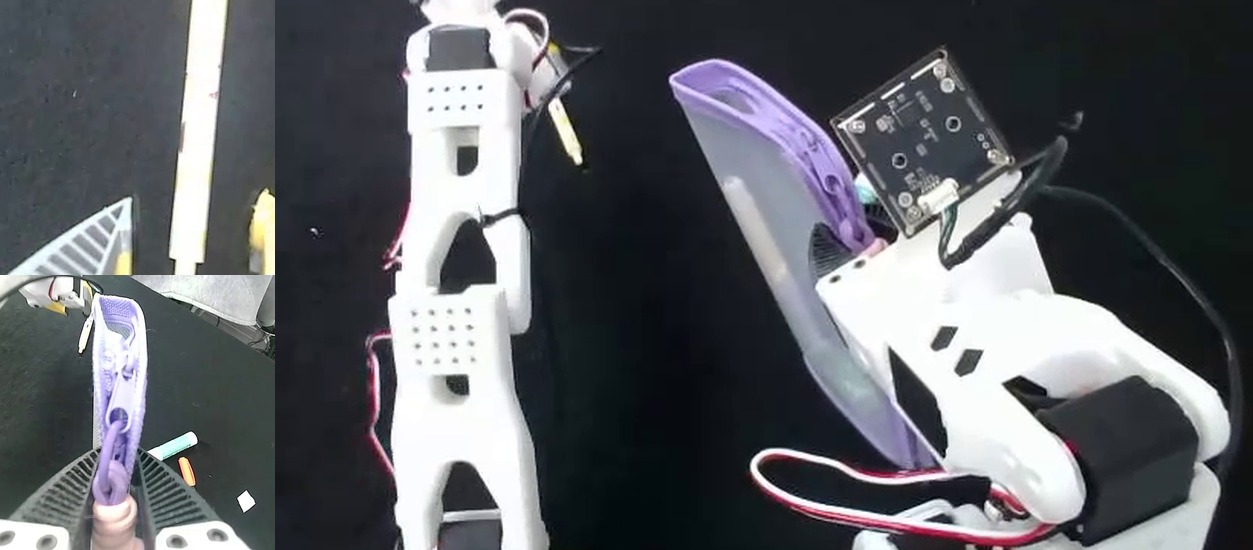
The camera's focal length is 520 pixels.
Please tell me the depth of pixel <92, 229> as seen from the camera. [millimeters]
Answer:
119 mm
Please tell me the depth of pixel <7, 119> as seen from the camera. [millimeters]
Answer:
161 mm
Please tell me the depth of pixel <84, 123> as seen from the camera. [millimeters]
Answer:
165 mm
Please tell me the depth of pixel <190, 100> as seen from the camera. [millimeters]
Answer:
166 mm
